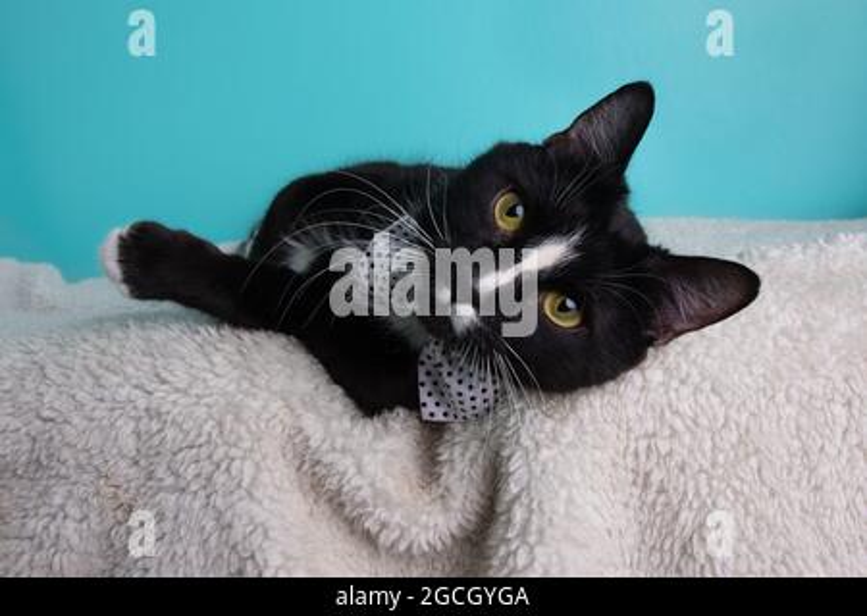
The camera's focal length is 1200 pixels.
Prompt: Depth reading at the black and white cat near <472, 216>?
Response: ~19.1 in

